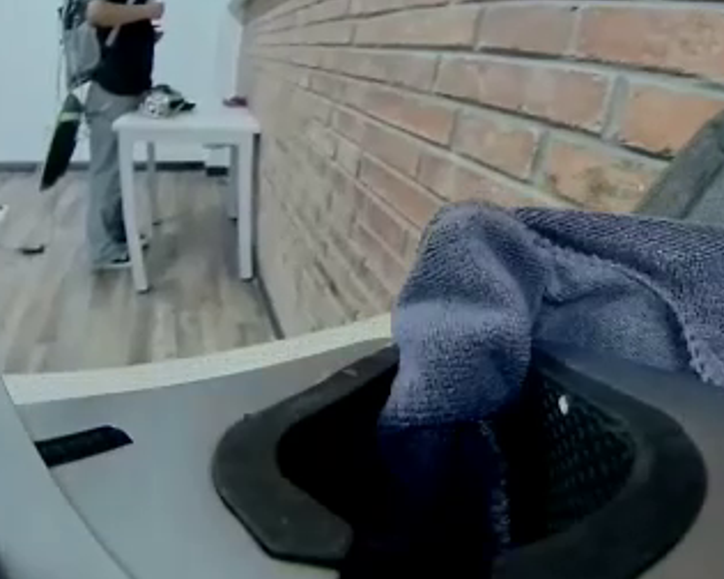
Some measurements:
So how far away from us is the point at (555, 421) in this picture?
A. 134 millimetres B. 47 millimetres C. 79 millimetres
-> C. 79 millimetres
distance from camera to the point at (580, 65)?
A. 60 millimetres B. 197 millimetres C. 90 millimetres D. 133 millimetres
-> B. 197 millimetres
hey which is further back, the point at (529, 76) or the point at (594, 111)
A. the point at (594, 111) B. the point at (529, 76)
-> B. the point at (529, 76)
